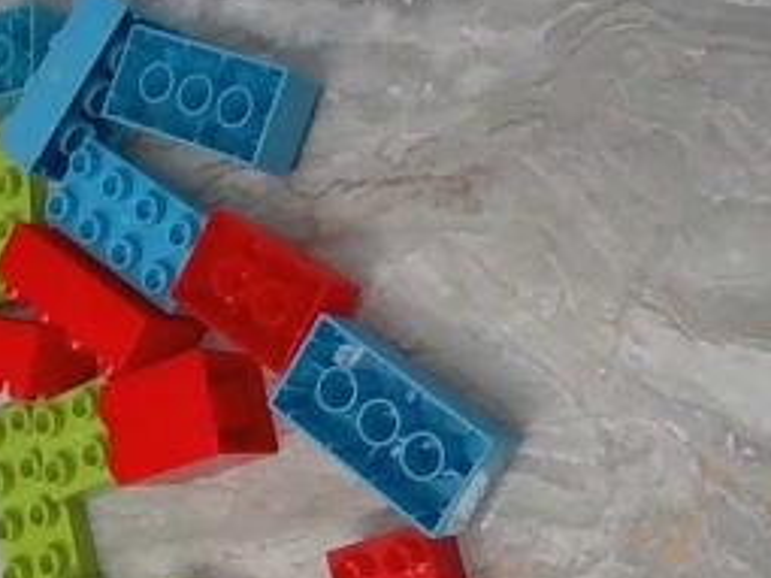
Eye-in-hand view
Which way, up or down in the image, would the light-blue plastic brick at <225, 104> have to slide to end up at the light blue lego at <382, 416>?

down

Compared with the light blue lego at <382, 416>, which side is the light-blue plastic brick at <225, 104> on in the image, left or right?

left

